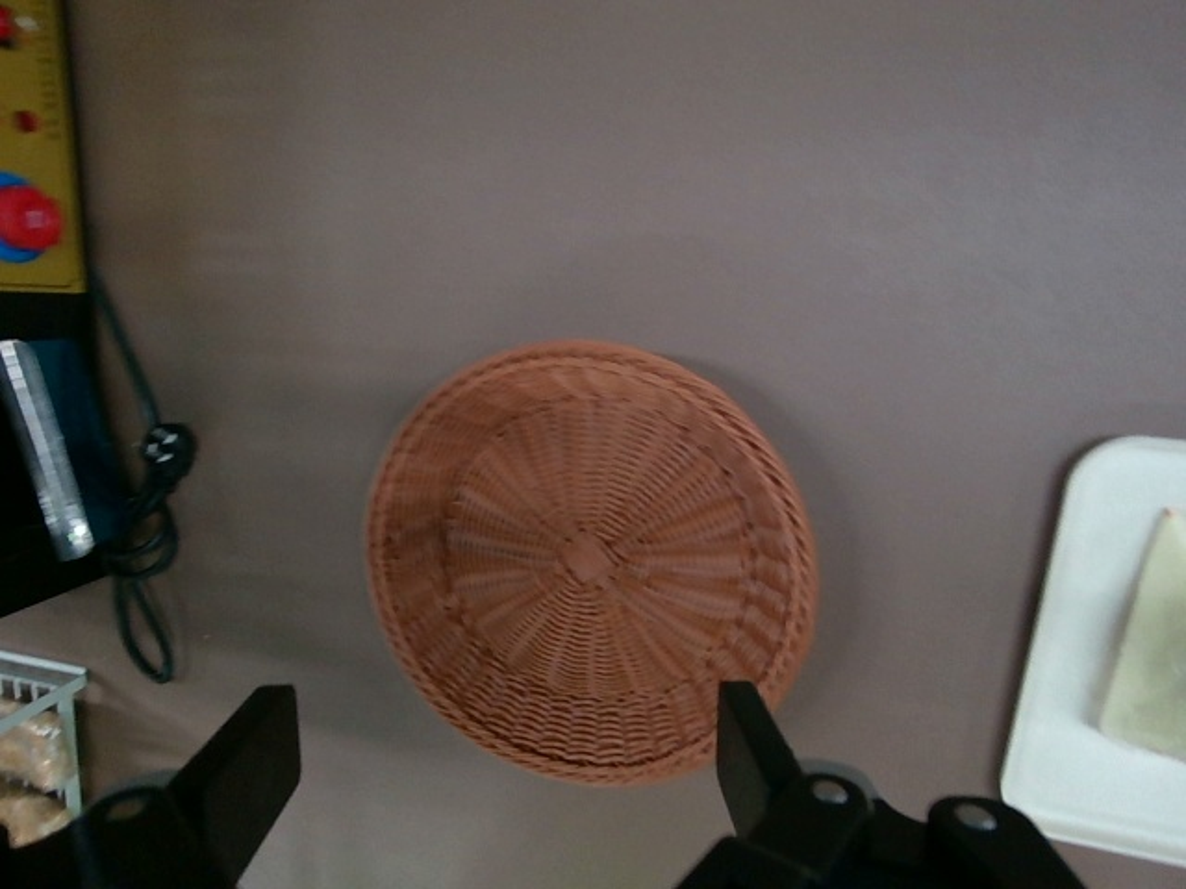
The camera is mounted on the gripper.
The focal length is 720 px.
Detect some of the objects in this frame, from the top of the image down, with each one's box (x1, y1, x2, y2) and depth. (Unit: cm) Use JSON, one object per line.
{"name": "yellow and black machine", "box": [0, 0, 195, 682], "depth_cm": 48.6}
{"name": "black power cord", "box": [95, 282, 196, 683], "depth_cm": 58.1}
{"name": "round wicker basket", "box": [367, 341, 817, 785], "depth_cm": 49.6}
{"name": "white plastic tray", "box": [1003, 437, 1186, 865], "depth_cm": 46.1}
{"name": "white wire basket", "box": [0, 652, 87, 815], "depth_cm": 62.0}
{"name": "bread in plastic bag", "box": [0, 698, 76, 793], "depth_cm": 60.1}

